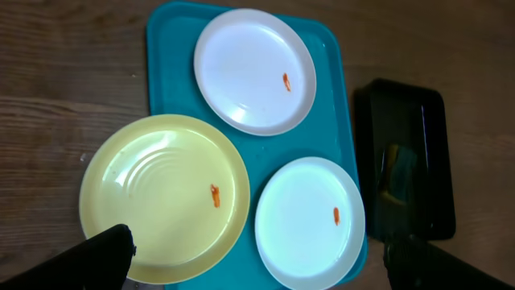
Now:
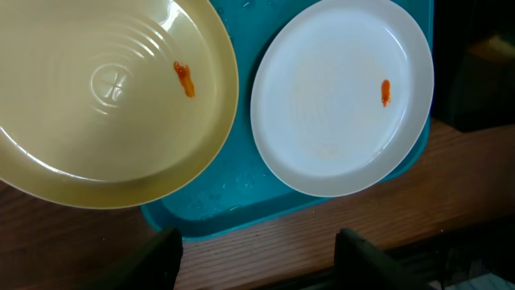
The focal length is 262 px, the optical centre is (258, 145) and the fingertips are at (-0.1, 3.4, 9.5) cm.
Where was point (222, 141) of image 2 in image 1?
[235, 239]
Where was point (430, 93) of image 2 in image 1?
[363, 218]
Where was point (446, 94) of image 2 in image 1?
[372, 219]
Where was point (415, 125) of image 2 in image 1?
[357, 239]
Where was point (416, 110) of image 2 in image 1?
[357, 229]
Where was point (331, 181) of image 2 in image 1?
[307, 280]
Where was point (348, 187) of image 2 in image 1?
[318, 285]
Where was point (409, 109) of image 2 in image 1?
[352, 228]
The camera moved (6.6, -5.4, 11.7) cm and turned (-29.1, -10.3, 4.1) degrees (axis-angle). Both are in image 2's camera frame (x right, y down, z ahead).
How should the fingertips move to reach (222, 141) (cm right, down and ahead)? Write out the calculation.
In image 1: (235, 239)
Lens distortion: small
Without the rotation = (235, 239) rotated by (29.1, 10.3, -4.1) degrees = (285, 101)
Disparity in x = 285 − 222 = 63 px
Pixels from centre = 285 − 258 = 27 px
Depth = (focal length × move right − pixels from centre × move ahead) ÷ disparity = (262 × 6.6 − 27 × 11.7) ÷ 63 = (1729.2 − 315.9) ÷ 63 = 1413.3 ÷ 63 = 22.4 cm
Right of the camera = (x − centre x) × depth ÷ focal length = (222 − 258) × 22.4 ÷ 262 = -3.1 cm
Down from the camera = (y − centre y) × depth ÷ focal length = (141 − 145) × 22.4 ÷ 262 = -0.3 cm
From the fingertips = (right, down, depth) − fingertips = (-3.1, -0.3, 22.4) − (-0.1, 3.4, 9.5) = (-3.0, -3.7, 12.9) cm
Is that point where the fingertips would close? no
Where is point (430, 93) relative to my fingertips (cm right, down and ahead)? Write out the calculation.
In image 1: (363, 218)
Lens distortion: small
Without the rotation = (363, 218) rotated by (29.1, 10.3, -4.1) degrees = (423, 72)
Disparity in y = 72 − 93 = -21 px
Pixels from centre = 72 − 145 = -73 px
Depth = (focal length × move down − pixels from centre × move ahead) ÷ disparity = (262 × (-5.4) − (-73) × 11.7) ÷ (-21) = (-1414.8 − (-854.1)) ÷ (-21) = -560.7 ÷ (-21) = 26.7 cm
Right of the camera = (x − centre x) × depth ÷ focal length = (430 − 258) × 26.7 ÷ 262 = 17.5 cm
Down from the camera = (y − centre y) × depth ÷ focal length = (93 − 145) × 26.7 ÷ 262 = -5.3 cm
From the fingertips = (right, down, depth) − fingertips = (17.5, -5.3, 26.7) − (-0.1, 3.4, 9.5) = (17.6, -8.7, 17.2) cm
Is that point where the fingertips would close? no
